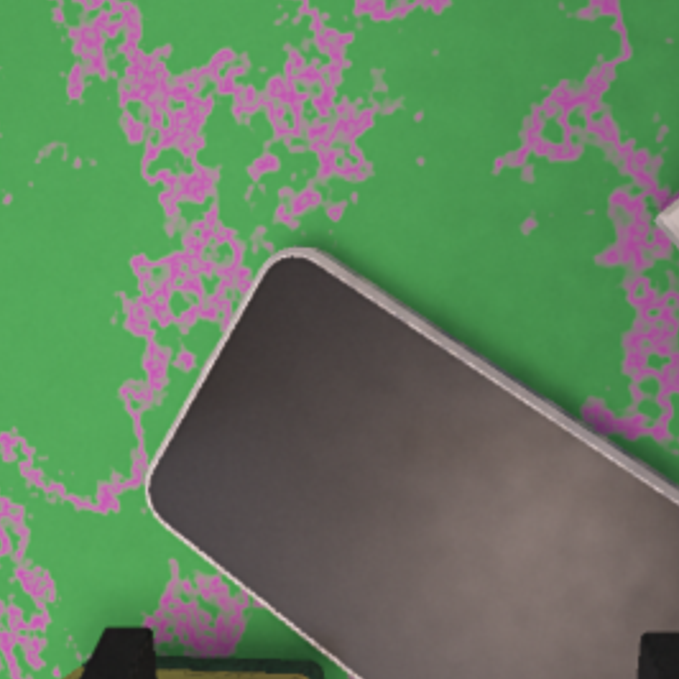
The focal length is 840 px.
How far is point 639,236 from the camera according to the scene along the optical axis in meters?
0.17

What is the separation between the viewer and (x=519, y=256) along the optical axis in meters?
0.18

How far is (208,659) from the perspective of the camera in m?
0.21

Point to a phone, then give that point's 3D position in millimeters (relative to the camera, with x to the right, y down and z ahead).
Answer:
[519, 578], at (38, 49, 177)

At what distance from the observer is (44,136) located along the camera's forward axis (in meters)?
0.21

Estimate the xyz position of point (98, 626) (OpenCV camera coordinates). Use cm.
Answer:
(-6.2, 7.3, 22.4)

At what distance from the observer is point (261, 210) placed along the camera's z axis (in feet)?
0.65

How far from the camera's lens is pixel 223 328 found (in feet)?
0.67

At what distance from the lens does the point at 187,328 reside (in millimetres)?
207

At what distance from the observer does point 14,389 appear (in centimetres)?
22.6
